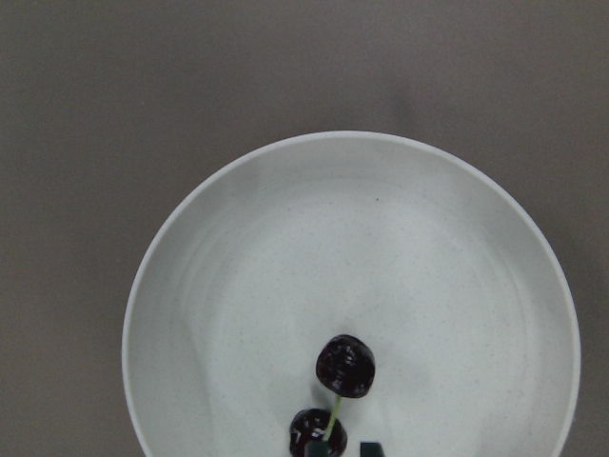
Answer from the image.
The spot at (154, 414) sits 20.3 cm from the camera.
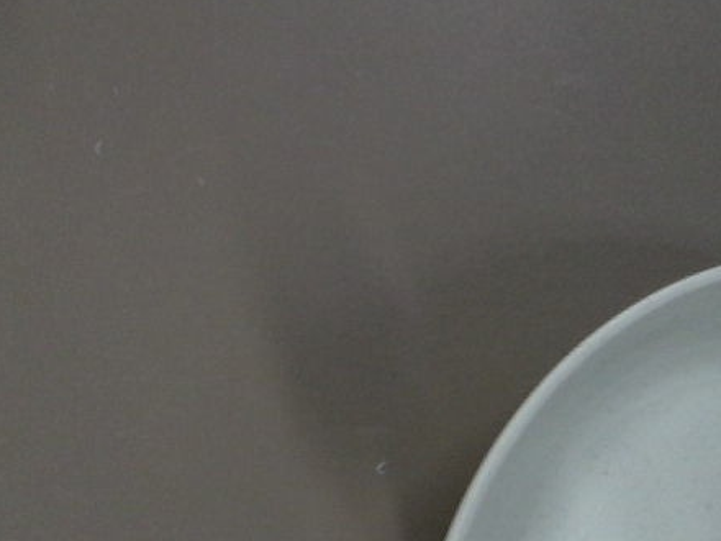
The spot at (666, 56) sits 20.7 cm from the camera.
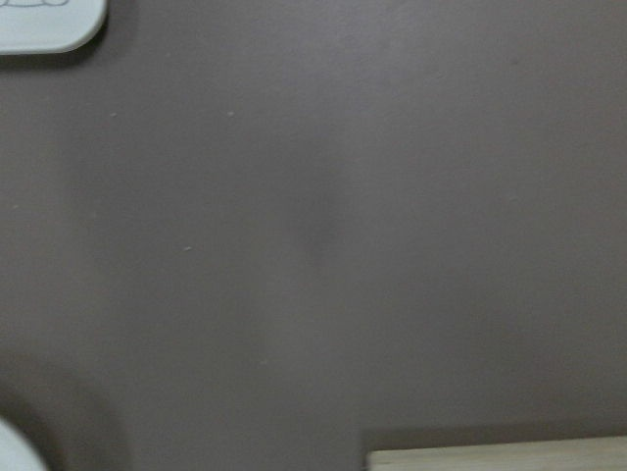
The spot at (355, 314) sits 30.8 cm from the camera.
